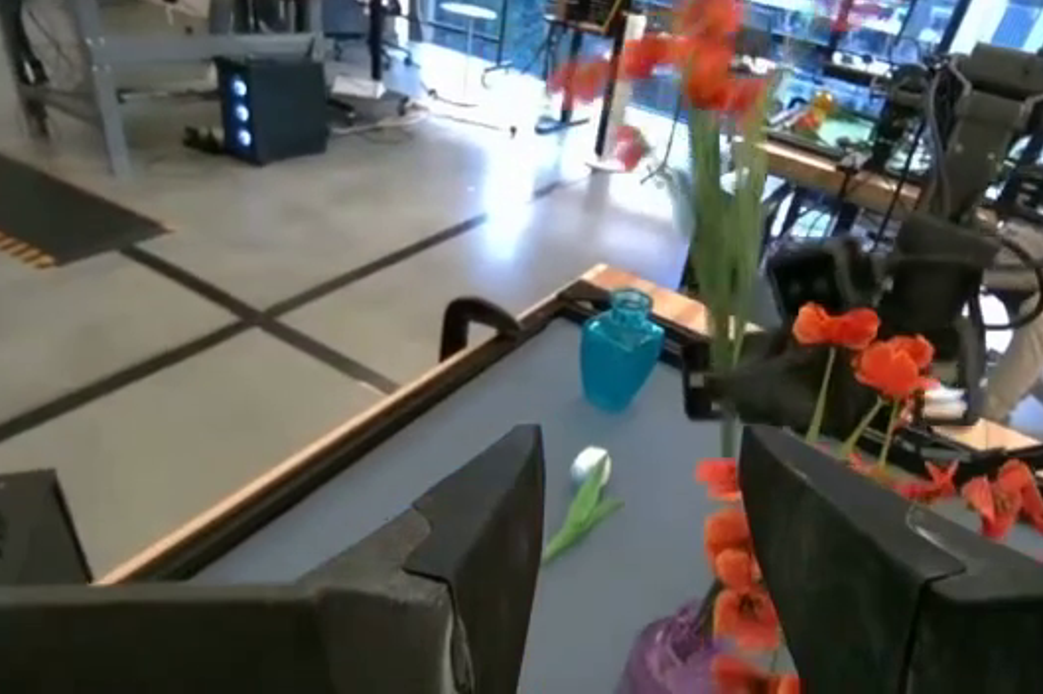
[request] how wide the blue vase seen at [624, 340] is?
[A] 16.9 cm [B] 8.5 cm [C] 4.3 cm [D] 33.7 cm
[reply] B
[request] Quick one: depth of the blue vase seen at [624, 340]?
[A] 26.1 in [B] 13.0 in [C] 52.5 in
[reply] A
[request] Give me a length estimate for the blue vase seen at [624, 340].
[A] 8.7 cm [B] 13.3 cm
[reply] B
